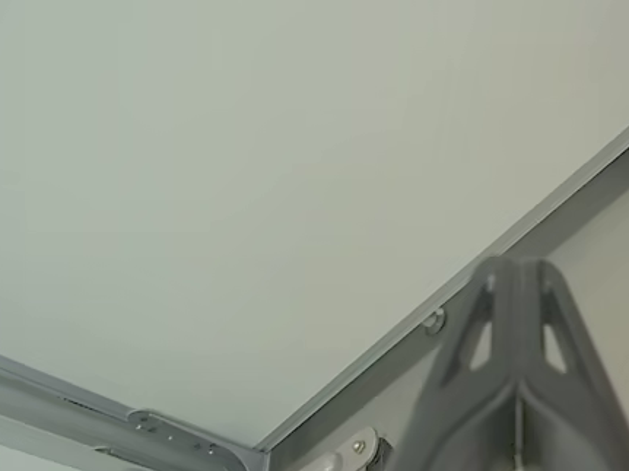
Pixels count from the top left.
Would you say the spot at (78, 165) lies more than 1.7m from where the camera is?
No
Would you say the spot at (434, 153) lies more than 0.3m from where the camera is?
Yes
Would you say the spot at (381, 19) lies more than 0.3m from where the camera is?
Yes
